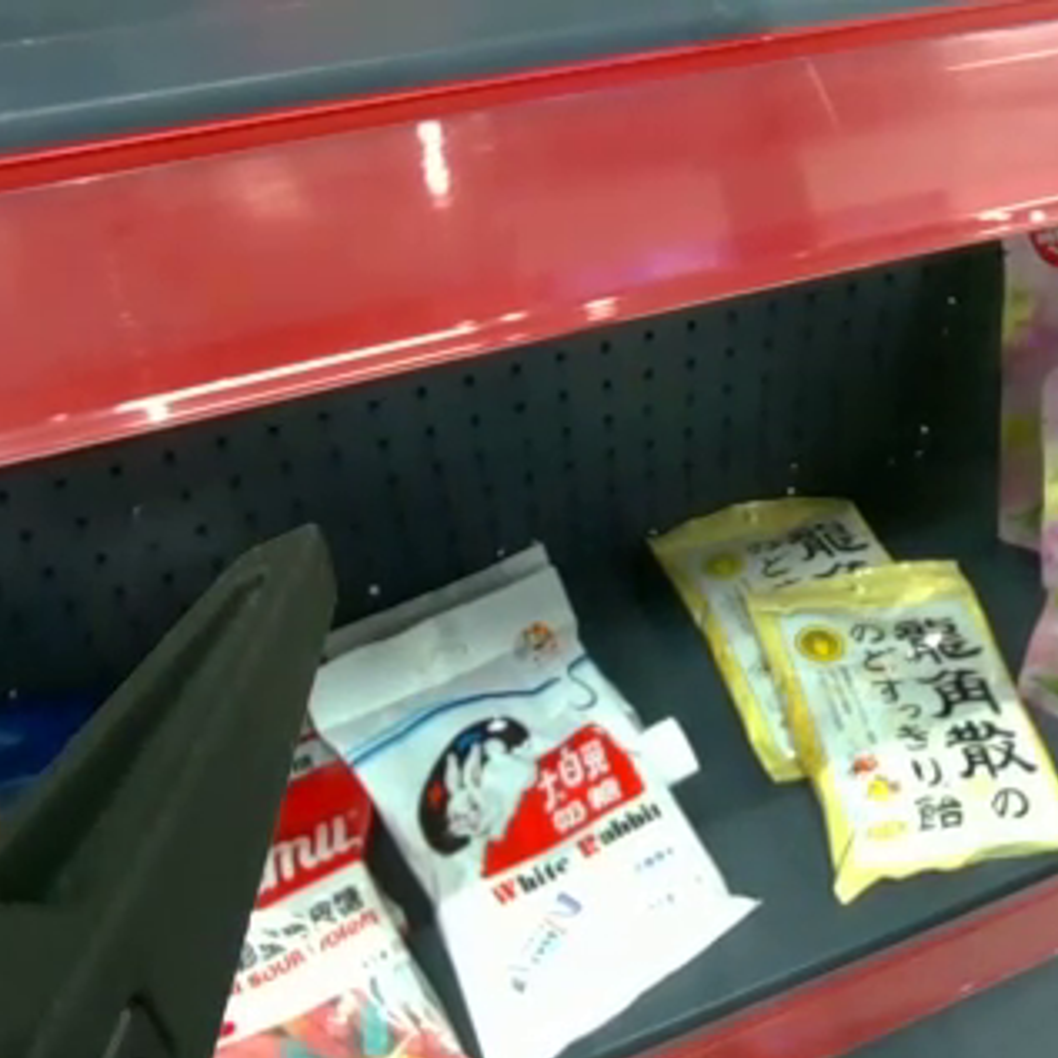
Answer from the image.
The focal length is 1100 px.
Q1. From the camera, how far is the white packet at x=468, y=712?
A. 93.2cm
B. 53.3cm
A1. B. 53.3cm

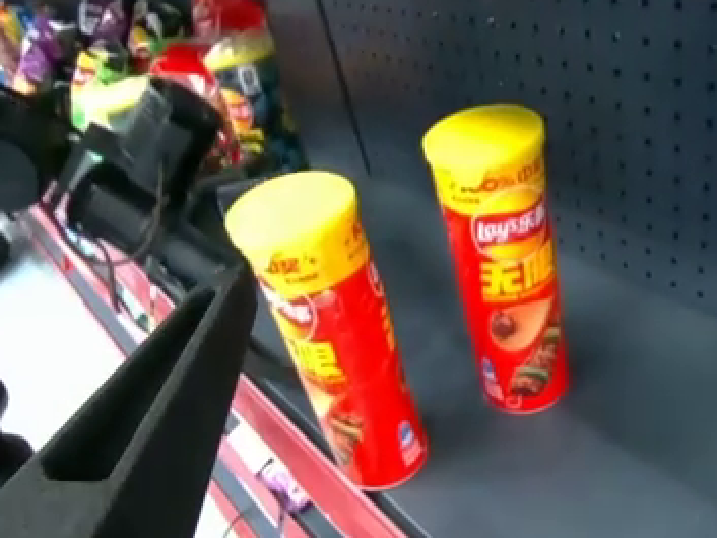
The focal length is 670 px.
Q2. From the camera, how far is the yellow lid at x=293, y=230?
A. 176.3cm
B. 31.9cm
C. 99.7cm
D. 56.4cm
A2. B. 31.9cm

